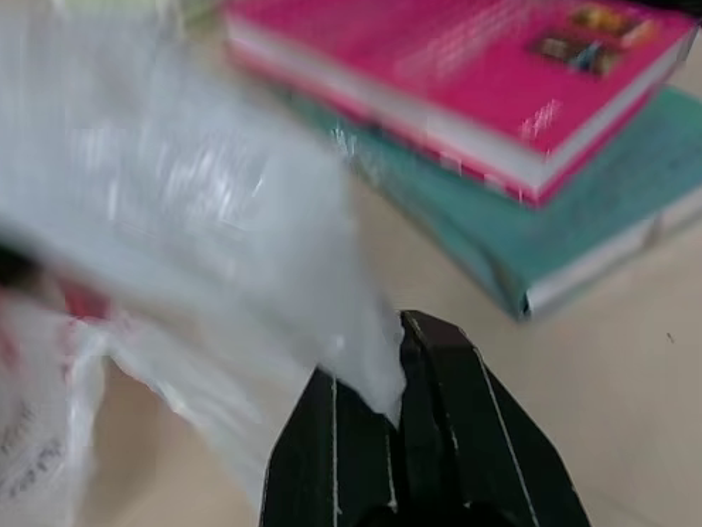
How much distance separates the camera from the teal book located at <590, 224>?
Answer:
10.0 inches.
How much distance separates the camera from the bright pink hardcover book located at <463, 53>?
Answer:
11.9 inches.
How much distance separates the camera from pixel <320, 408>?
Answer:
2.6 inches.
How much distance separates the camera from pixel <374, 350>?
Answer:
2.8 inches.
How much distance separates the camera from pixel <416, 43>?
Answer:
12.3 inches.
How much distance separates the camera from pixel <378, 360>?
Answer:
2.8 inches.
